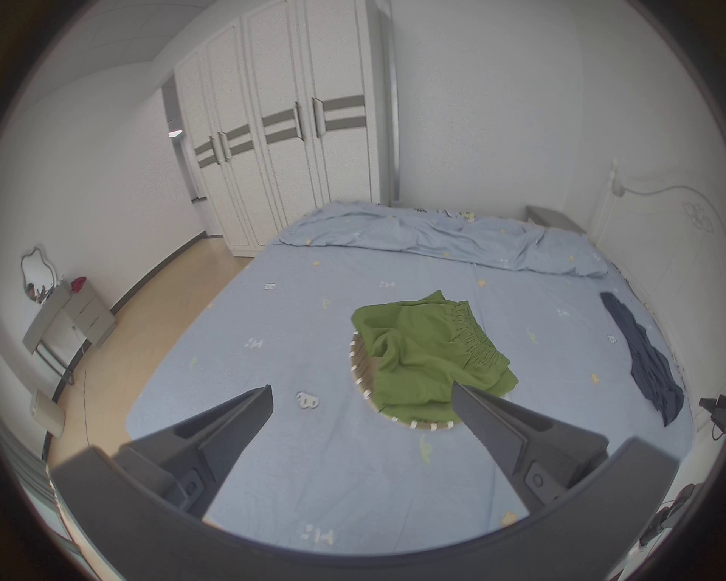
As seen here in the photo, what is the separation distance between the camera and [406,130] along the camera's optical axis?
1.22 meters

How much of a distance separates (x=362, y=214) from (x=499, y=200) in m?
1.28

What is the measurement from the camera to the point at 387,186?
4.482 ft

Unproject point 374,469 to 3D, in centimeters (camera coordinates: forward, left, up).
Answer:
(26.2, -1.9, -30.6)

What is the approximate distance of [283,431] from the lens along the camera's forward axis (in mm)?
315

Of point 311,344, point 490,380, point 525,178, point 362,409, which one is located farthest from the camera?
point 525,178

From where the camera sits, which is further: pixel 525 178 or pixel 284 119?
pixel 525 178

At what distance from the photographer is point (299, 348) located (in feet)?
1.53

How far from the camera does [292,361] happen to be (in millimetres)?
438

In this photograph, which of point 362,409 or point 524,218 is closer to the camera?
point 362,409

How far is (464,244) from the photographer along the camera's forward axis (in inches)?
28.11

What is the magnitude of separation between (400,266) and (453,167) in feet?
4.04

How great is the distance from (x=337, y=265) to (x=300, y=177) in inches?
34.19

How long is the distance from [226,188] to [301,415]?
181.8cm

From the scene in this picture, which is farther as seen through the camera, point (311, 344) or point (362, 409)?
point (311, 344)

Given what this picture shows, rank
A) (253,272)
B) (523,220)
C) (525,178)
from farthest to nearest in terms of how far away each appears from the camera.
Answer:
(523,220), (525,178), (253,272)

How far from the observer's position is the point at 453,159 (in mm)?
1274

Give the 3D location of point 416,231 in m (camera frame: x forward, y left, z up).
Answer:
(0.779, -0.221, 0.245)

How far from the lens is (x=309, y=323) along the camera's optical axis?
0.53 metres

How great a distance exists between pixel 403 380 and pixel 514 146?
1.83 meters

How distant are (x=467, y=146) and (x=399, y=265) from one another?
4.271ft

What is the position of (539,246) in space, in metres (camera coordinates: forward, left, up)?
(0.665, -0.775, 0.193)

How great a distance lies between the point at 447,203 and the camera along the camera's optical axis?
151.6cm
